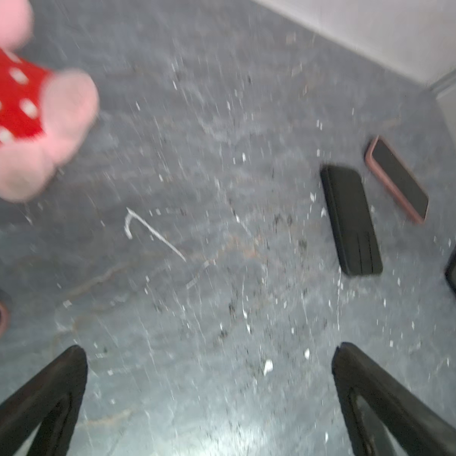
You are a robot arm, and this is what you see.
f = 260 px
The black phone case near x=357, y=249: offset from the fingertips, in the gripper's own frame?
right by 7.8 inches, down by 4.1 inches, forward by 9.0 inches
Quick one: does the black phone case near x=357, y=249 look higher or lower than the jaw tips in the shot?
higher
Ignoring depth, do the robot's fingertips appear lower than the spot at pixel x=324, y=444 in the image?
no
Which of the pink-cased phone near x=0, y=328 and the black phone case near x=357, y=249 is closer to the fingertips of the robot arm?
pink-cased phone
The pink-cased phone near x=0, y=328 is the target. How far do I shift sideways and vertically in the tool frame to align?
left by 5.6 inches, down by 2.0 inches
